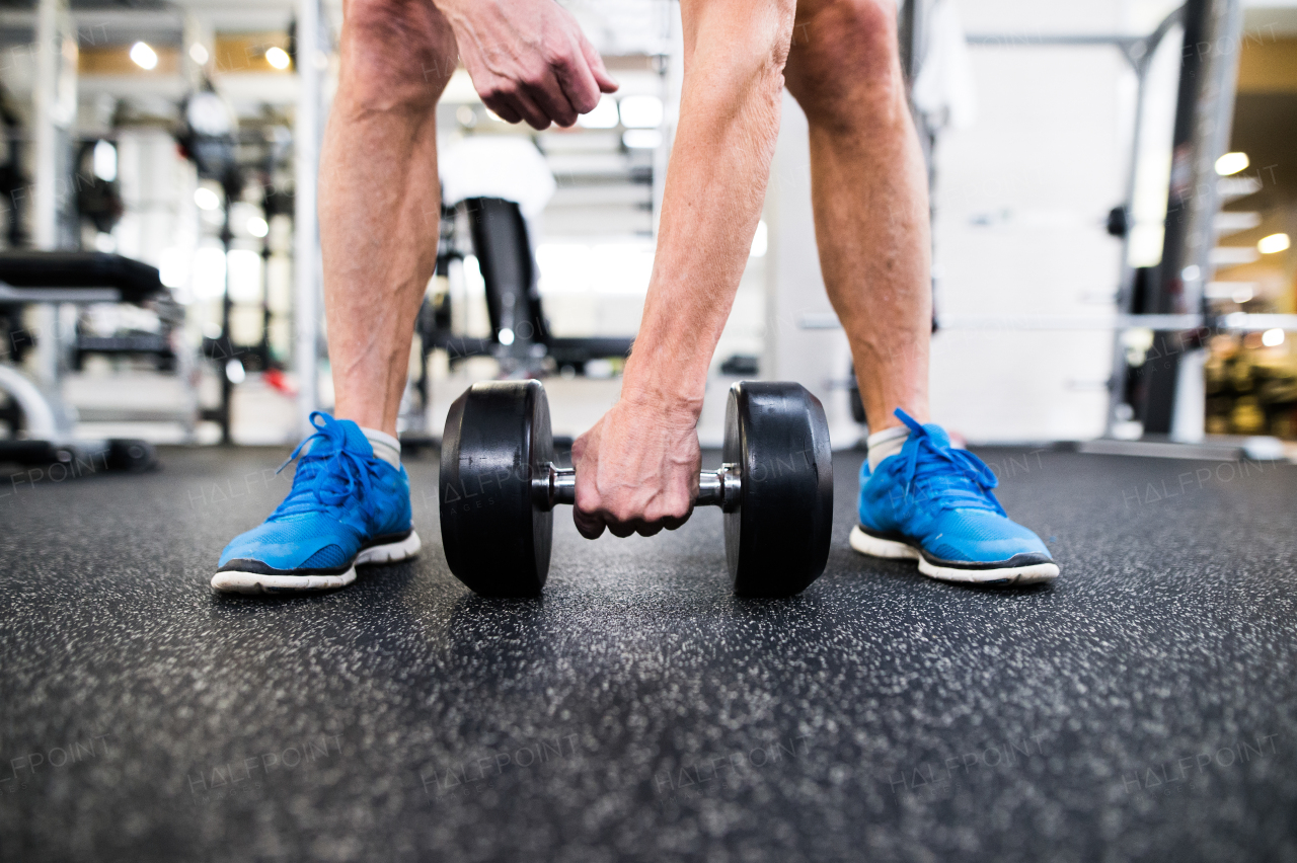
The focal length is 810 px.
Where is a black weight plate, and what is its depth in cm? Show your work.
Location: (496, 487)
Endpoints: (496, 381), (496, 594)
Apparent size = 594 − 381 = 213 px
Real size ≈ 16.4 cm
Depth = focal length × real size / apparent size = 810 × 16.4 / 213 = 62.4 cm
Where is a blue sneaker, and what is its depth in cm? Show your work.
Location: (325, 520)
Endpoints: (237, 593), (390, 465)
Apparent size = √((390 − 237)² + (593 − 465)²) = 199 px
Real size ≈ 18.1 cm
Depth = focal length × real size / apparent size = 810 × 18.1 / 199 = 73.7 cm
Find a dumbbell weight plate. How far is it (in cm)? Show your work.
Location: (778, 487)
Endpoints: (776, 384), (778, 597)
Apparent size = √((778 − 776)² + (597 − 384)²) = 213 px
Real size ≈ 16.4 cm
Depth = focal length × real size / apparent size = 810 × 16.4 / 213 = 62.4 cm
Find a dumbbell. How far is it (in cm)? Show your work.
Location: (528, 490)
Endpoints: (439, 490), (832, 490)
Apparent size = 832 − 439 = 393 px
Real size ≈ 30.4 cm
Depth = focal length × real size / apparent size = 810 × 30.4 / 393 = 62.7 cm
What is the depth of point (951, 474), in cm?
79.0
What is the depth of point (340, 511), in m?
0.74
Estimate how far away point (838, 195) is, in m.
0.84
